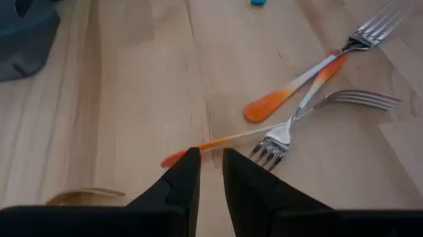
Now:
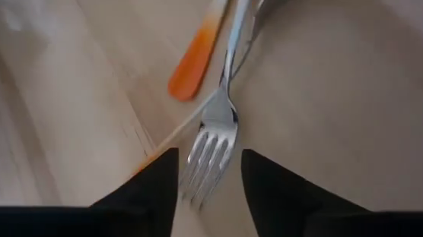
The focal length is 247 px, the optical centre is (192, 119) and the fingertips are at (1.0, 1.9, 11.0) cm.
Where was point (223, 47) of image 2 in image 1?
[291, 105]
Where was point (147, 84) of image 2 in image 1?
[225, 102]
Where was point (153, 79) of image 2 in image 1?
[232, 100]
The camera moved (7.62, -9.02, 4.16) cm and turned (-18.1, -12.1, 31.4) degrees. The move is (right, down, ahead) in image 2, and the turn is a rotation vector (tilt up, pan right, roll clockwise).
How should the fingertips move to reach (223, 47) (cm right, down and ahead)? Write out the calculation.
Same point in image 1: (291, 105)
Lens distortion: small
Without the rotation = (291, 105) rotated by (18.1, 12.1, -31.4) degrees = (320, -61)
Parallax in y = -61 - 47 = -108 px
Pixels from centre = -61 - 119 = -180 px
Depth = (focal length * move down - pixels from centre * move ahead) / parallax = (247 * (-9.02) - (-180) * 4.16) / (-108) = (-2227.94 - (-748.8)) / (-108) = -1479.14 / (-108) = 13.7 cm
Right of the camera = (x - centre x) * depth / focal length = (223 - 192) * 13.7 / 247 = 1.7 cm
Down from the camera = (y - centre y) * depth / focal length = (47 - 119) * 13.7 / 247 = -4.0 cm
From the fingertips = (right, down, depth) - fingertips = (1.7, -4.0, 13.7) - (1.0, 1.9, 11.0) = (0.7, -5.9, 2.7) cm
Would the fingertips close on that exact spot? no
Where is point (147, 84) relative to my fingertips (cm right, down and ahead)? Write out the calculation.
Same point in image 1: (225, 102)
Lens distortion: small
Without the rotation = (225, 102) rotated by (18.1, 12.1, -31.4) degrees = (245, -13)
Parallax in x = 245 - 147 = 98 px
Pixels from centre = 245 - 192 = 53 px
Depth = (focal length * move right - pixels from centre * move ahead) / parallax = (247 * 7.62 - 53 * 4.16) / 98 = (1882.14 - 220.48) / 98 = 1661.66 / 98 = 17.0 cm
Right of the camera = (x - centre x) * depth / focal length = (147 - 192) * 17.0 / 247 = -3.1 cm
Down from the camera = (y - centre y) * depth / focal length = (84 - 119) * 17.0 / 247 = -2.4 cm
From the fingertips = (right, down, depth) - fingertips = (-3.1, -2.4, 17.0) - (1.0, 1.9, 11.0) = (-4.1, -4.3, 6.0) cm
Would the fingertips close on that exact spot? no
